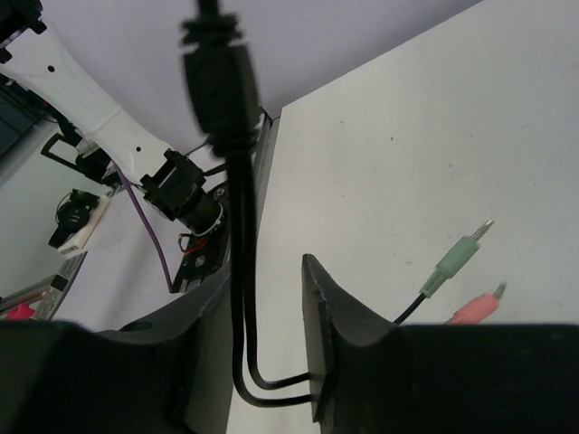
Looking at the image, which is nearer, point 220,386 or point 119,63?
point 220,386

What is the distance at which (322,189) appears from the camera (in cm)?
49.0

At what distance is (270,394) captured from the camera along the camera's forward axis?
1.111ft

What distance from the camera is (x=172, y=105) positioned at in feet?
2.55

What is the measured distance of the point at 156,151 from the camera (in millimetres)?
472

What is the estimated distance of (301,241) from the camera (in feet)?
1.47

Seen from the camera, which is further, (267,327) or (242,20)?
(242,20)

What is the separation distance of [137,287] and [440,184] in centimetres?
51.2

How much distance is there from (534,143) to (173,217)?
0.45 m

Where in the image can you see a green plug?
(457, 257)

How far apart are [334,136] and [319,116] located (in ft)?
0.28

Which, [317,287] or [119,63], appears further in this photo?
[119,63]

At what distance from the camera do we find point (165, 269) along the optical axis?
21.28 inches

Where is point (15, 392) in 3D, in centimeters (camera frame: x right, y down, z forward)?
(-2.4, 1.5, 3.0)

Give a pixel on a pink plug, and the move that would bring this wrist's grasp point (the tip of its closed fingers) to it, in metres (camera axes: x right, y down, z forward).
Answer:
(475, 307), offset (0.152, 0.050, 0.126)

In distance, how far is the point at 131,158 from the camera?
0.45m

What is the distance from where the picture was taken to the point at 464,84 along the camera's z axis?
0.46 metres

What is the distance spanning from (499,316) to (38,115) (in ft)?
10.04

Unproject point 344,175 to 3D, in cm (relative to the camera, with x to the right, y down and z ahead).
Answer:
(7.4, -6.3, 48.2)
